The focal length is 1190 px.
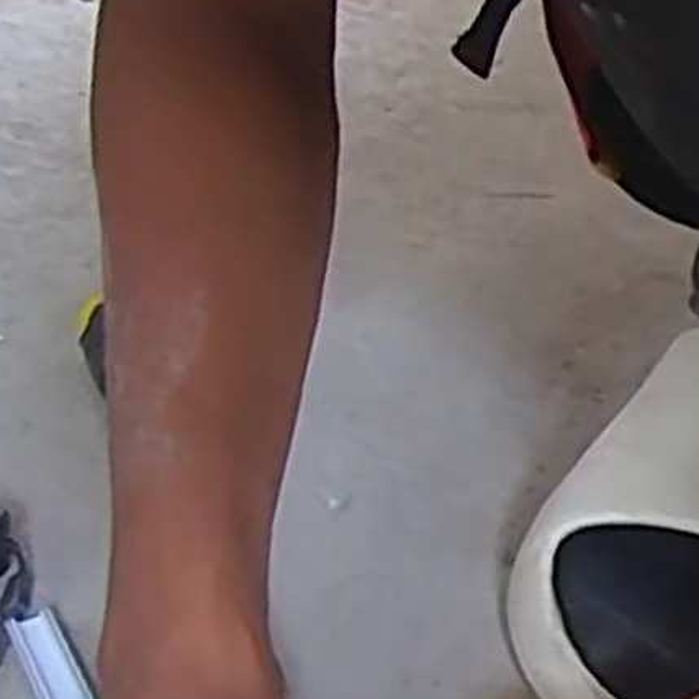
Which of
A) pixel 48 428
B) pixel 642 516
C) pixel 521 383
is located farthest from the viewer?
pixel 521 383

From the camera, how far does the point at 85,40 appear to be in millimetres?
985

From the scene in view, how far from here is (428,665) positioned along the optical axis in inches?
15.55

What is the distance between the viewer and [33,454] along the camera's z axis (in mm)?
484

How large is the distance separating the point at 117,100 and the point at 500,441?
22.7 cm

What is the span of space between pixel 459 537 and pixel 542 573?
0.227ft

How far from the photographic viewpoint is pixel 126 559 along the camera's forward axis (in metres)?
0.311

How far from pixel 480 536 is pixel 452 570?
0.086 feet

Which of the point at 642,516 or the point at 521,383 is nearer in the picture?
the point at 642,516

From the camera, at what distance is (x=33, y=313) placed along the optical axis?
59.0 cm

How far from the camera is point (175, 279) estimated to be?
13.48 inches

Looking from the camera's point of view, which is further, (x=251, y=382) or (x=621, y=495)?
(x=621, y=495)

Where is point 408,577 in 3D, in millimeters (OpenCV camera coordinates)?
(22, 84, 437)

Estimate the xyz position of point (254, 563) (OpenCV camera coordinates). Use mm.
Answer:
(-25, 56, 308)

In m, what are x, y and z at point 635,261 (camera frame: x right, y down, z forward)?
(0.157, -0.048, 0.666)

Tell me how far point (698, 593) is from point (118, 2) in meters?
0.262

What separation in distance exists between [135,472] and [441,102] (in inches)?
23.46

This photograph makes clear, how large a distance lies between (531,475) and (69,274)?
0.272 m

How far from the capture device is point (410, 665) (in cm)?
39.4

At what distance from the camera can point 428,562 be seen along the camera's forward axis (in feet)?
1.465

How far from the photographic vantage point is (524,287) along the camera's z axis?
643mm

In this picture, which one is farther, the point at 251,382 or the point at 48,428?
the point at 48,428

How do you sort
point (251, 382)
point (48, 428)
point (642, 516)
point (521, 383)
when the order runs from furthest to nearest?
1. point (521, 383)
2. point (48, 428)
3. point (642, 516)
4. point (251, 382)
